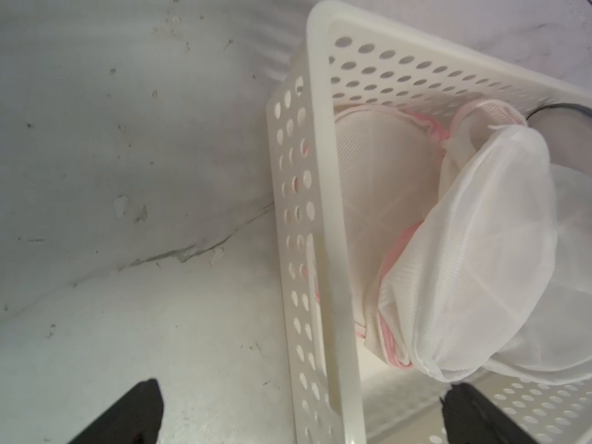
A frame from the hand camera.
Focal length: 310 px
(1) how far is the white perforated basket at x=320, y=144 away from the gripper tips
Measure in centimeters. Roughly is fine.
Solution: 9 centimeters
